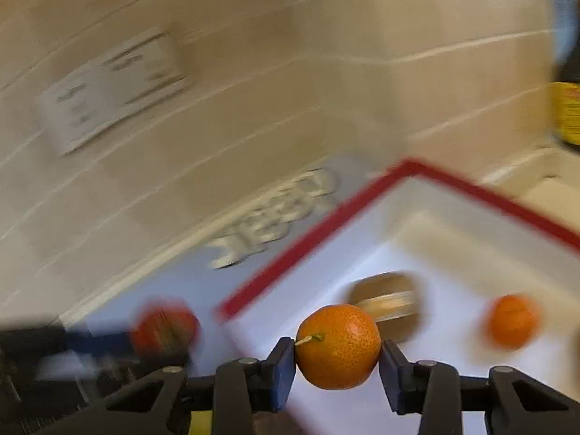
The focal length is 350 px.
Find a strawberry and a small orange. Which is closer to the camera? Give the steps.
Strawberry: pixel (164, 327), depth ≈ 16.3 cm
Small orange: pixel (337, 345), depth ≈ 12.0 cm
Compare the depths: 12.0 < 16.3
Answer: small orange
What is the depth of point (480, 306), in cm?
27.8
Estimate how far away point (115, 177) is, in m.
0.341
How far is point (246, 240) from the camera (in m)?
0.414
